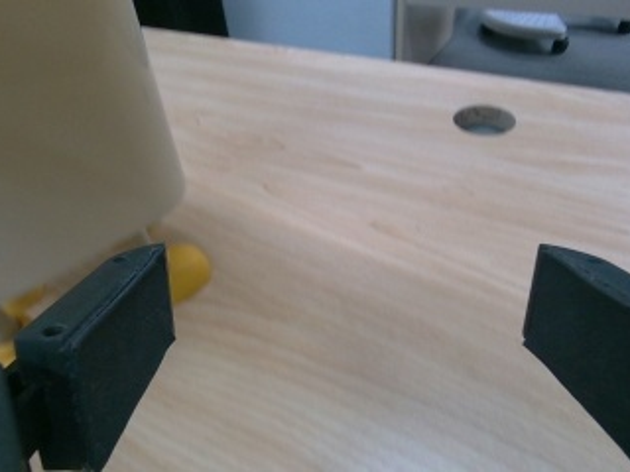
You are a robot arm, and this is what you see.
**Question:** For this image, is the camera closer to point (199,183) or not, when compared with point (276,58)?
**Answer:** yes

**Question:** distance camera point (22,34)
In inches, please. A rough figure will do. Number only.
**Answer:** 5

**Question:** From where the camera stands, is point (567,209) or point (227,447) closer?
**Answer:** point (227,447)

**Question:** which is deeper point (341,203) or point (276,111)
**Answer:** point (276,111)

